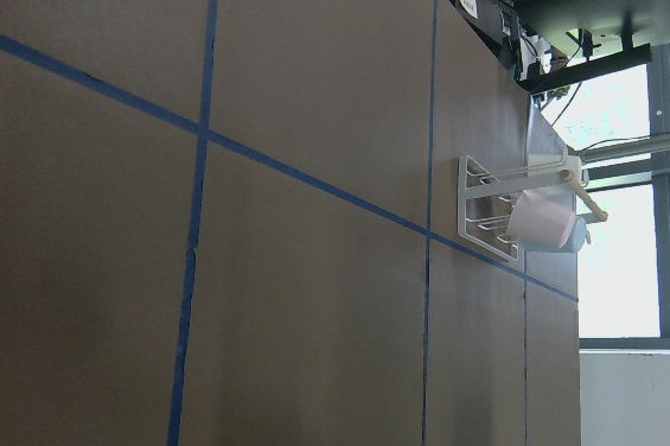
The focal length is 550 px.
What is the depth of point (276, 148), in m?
0.544
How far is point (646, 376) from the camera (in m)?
2.395
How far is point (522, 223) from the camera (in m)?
0.823
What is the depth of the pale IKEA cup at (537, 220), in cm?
81.1
